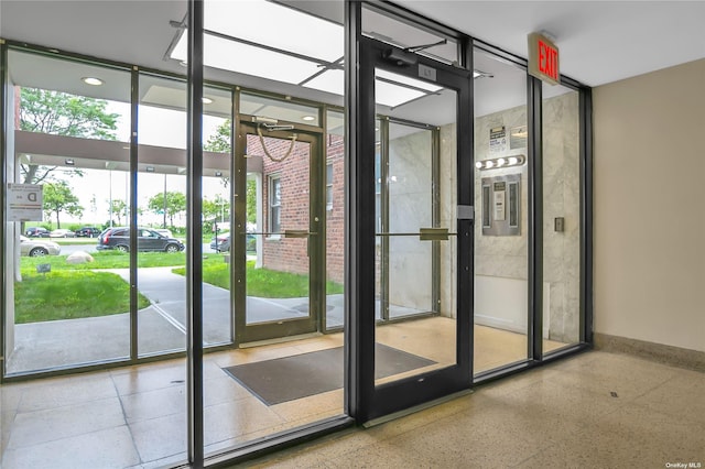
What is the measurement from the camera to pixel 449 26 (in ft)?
10.1

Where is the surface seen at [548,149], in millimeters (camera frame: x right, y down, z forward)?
(2138, -934, 4586)

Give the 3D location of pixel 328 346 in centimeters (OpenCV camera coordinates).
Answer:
(-25, 119, 446)

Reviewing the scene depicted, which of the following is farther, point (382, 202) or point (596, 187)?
point (596, 187)

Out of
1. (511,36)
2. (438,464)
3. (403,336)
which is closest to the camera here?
(438,464)

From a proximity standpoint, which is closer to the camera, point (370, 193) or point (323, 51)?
point (370, 193)

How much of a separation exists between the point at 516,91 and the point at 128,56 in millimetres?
3595

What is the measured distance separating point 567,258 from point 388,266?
2.08 meters

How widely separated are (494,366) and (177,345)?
2875 mm

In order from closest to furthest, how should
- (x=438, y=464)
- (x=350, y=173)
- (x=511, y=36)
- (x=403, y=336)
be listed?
1. (x=438, y=464)
2. (x=350, y=173)
3. (x=511, y=36)
4. (x=403, y=336)

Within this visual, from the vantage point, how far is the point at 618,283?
4.22m

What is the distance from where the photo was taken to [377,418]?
8.71 ft

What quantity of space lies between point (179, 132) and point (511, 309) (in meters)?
3.84

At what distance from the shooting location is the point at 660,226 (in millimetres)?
3895

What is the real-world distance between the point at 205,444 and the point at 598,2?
145 inches

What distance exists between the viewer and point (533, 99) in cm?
379

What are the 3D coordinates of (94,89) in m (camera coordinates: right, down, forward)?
(-2.10, -1.18, 3.42)

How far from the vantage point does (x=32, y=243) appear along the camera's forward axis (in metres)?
2.88

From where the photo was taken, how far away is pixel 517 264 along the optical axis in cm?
466

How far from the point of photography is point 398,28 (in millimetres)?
3012

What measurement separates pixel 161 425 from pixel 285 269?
2248 millimetres

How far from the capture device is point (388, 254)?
12.6 feet
